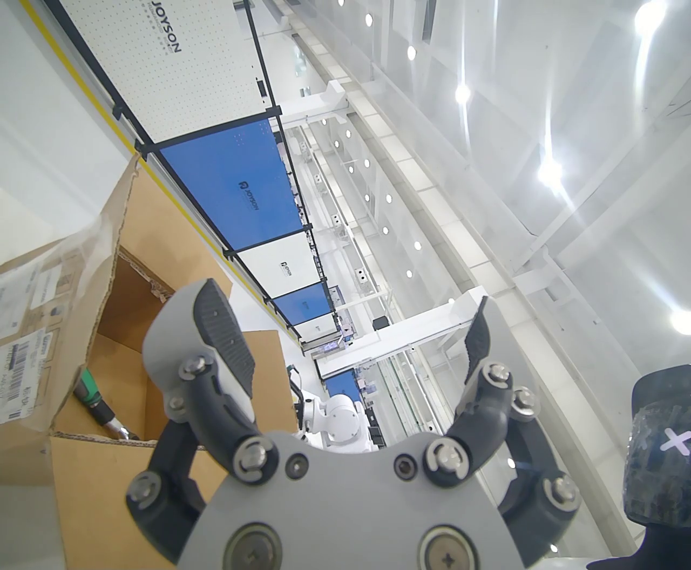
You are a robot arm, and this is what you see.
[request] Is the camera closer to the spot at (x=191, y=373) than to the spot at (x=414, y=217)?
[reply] yes
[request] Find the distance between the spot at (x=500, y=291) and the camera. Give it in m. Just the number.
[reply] 5.18
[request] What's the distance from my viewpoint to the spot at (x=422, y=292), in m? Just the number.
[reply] 7.88
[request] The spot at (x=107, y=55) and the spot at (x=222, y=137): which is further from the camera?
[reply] spot at (x=222, y=137)
